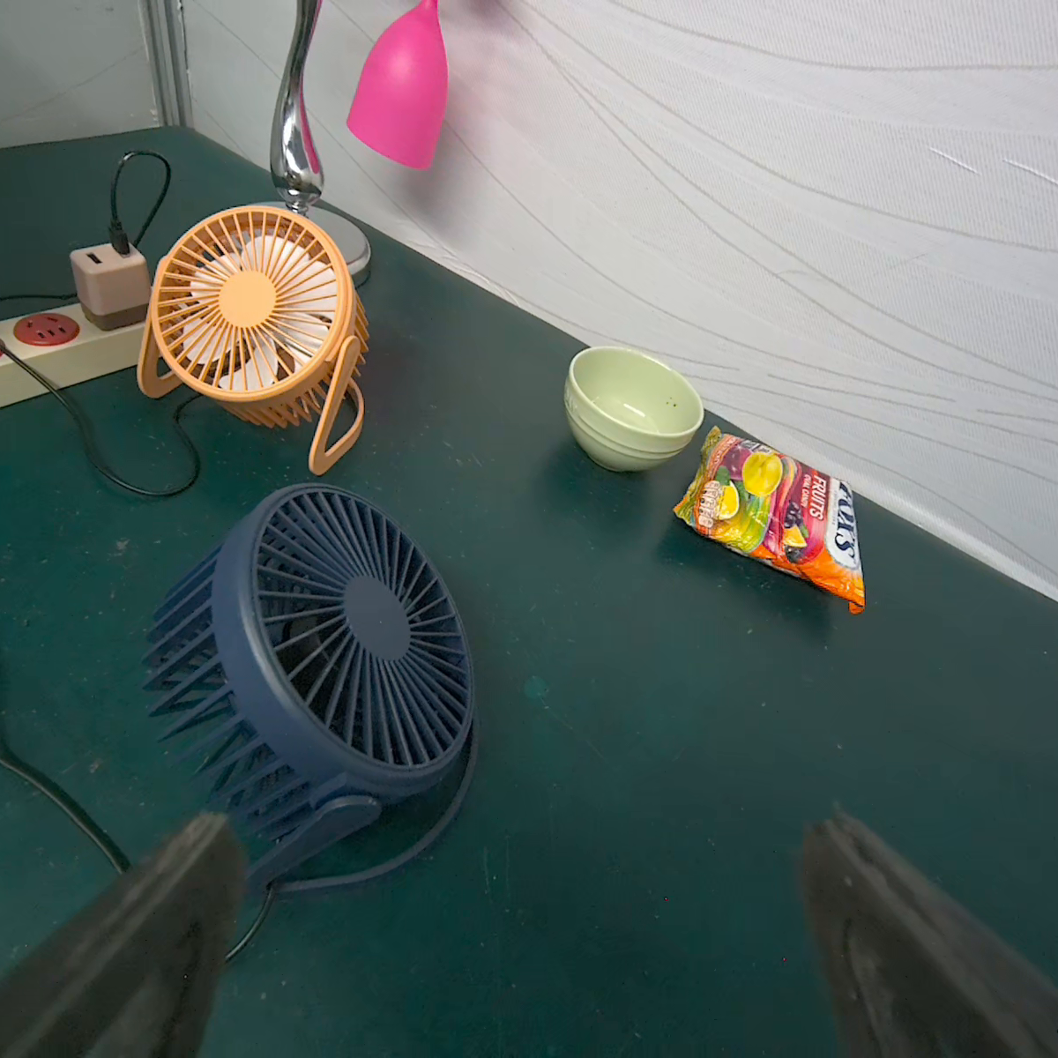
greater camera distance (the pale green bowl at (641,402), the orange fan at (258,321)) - the pale green bowl
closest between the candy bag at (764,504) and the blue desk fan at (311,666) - the blue desk fan
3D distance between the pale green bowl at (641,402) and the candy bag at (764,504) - 13.8 centimetres
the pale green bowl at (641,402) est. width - 11.7 centimetres
